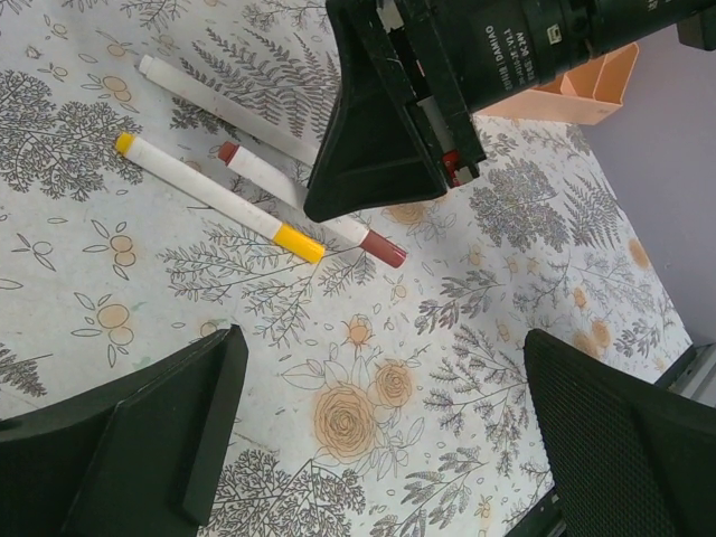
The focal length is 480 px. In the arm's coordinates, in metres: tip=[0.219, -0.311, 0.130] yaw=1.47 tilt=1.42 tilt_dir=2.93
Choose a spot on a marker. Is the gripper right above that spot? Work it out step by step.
Marker: at (137, 150)
Where the gripper would land: (238, 408)
Gap right in the picture ≈ -0.076 m
Gap up in the picture ≈ 0.117 m
Picture right, in the arm's axes = (cos(yaw), sin(yaw)) = (cos(1.47), sin(1.47)) = (0.101, 0.995)
Picture up, in the arm's axes = (-sin(yaw), cos(yaw)) = (-0.995, 0.101)
Move = gap right × picture right + gap up × picture up = -0.076 × (0.101, 0.995) + 0.117 × (-0.995, 0.101) = (-0.124, -0.064) m
New position = tip + move = (0.219, -0.311) + (-0.124, -0.064) = (0.095, -0.375) m
Distance to move = √((-0.124)² + (-0.064)²) = 0.140 m
Lined up (within 0.02 m)? 0.140 ≥ 0.02, so no
